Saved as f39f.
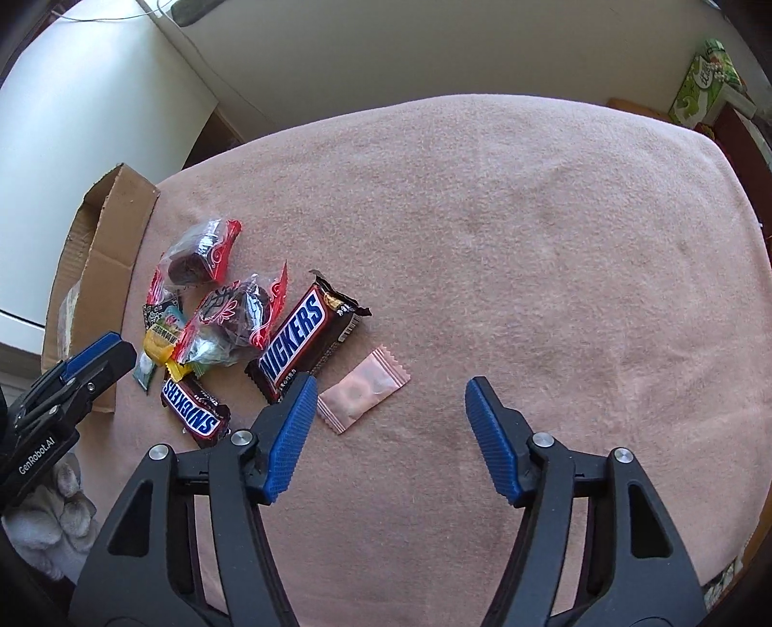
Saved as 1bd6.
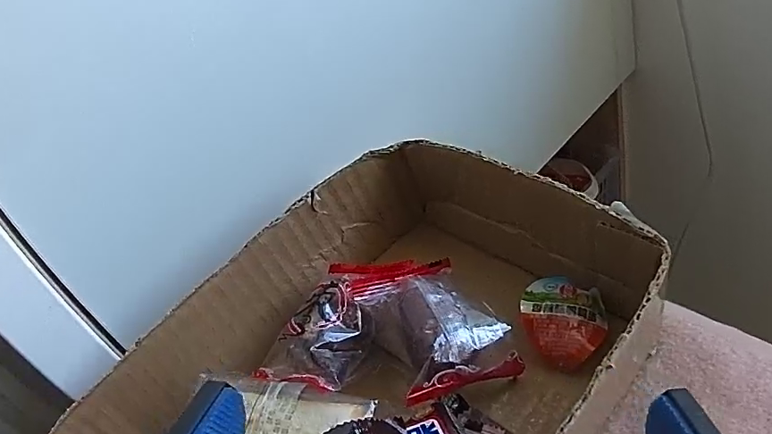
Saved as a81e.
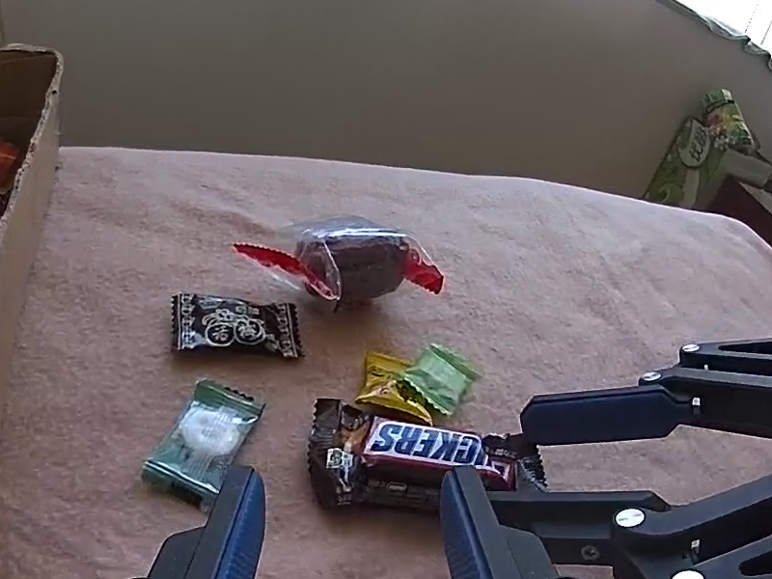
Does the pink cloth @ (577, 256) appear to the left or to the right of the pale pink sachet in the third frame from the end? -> Right.
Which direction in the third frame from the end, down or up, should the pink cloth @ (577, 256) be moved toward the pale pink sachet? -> Down.
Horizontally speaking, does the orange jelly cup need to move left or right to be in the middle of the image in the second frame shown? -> Left.
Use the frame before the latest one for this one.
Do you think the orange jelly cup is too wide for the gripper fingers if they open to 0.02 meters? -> Yes.
